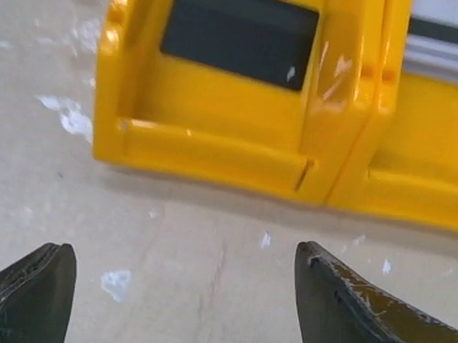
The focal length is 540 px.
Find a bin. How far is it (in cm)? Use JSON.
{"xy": [240, 72], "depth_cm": 30.7}
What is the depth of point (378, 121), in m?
0.236
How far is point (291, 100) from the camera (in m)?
0.308
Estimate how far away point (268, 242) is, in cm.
29.8
